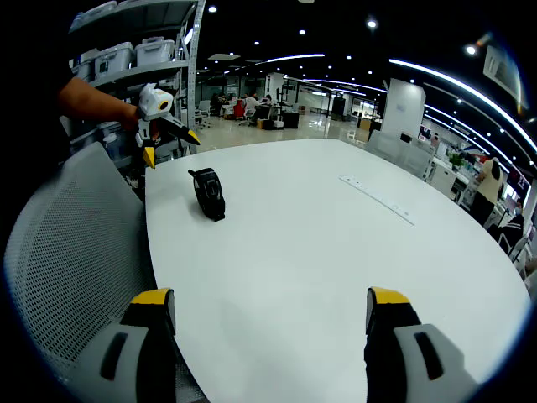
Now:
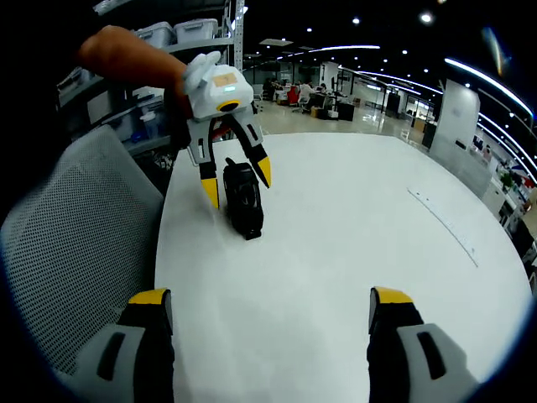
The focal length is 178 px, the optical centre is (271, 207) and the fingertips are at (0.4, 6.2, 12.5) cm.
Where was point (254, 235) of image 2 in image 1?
[220, 218]
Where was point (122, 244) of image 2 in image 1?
[115, 247]
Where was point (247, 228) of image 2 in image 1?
[215, 214]
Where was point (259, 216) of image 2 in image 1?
[222, 203]
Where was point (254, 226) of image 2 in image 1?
[219, 211]
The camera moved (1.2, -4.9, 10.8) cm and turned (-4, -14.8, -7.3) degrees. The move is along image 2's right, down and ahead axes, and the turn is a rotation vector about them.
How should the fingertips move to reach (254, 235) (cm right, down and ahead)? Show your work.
Match in image 1: (220, 218)
Lens distortion: small
Corrected for the turn = (220, 218) rotated by (4, 14.8, 7.3) degrees = (267, 202)
Parallax in y = 202 - 235 = -33 px
Pixels from centre = 202 - 207 = -5 px
Depth = (focal length * move down - pixels from centre * move ahead) / parallax = (178 * (-4.9) - (-5) * 10.8) / (-33) = (-872.2 - (-54)) / (-33) = -818.2 / (-33) = 24.8 cm
Right of the camera = (x - centre x) * depth / focal length = (254 - 271) * 24.8 / 178 = -2.4 cm
Down from the camera = (y - centre y) * depth / focal length = (235 - 207) * 24.8 / 178 = 3.9 cm
From the fingertips = (right, down, depth) - fingertips = (-2.4, 3.9, 24.8) - (0.4, 6.2, 12.5) = (-2.8, -2.3, 12.3) cm
Between the fingers? no
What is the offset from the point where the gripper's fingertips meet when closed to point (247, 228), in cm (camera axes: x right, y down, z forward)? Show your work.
Match in image 1: (215, 214)
Lens distortion: small
Corrected for the turn = (215, 214) rotated by (4, 14.8, 7.3) degrees = (263, 197)
Parallax in y = 197 - 228 = -31 px
Pixels from centre = 197 - 207 = -10 px
Depth = (focal length * move down - pixels from centre * move ahead) / parallax = (178 * (-4.9) - (-10) * 10.8) / (-31) = (-872.2 - (-108)) / (-31) = -764.2 / (-31) = 24.7 cm
Right of the camera = (x - centre x) * depth / focal length = (247 - 271) * 24.7 / 178 = -3.3 cm
Down from the camera = (y - centre y) * depth / focal length = (228 - 207) * 24.7 / 178 = 2.9 cm
From the fingertips = (right, down, depth) - fingertips = (-3.3, 2.9, 24.7) - (0.4, 6.2, 12.5) = (-3.7, -3.3, 12.2) cm
Between the fingers? no
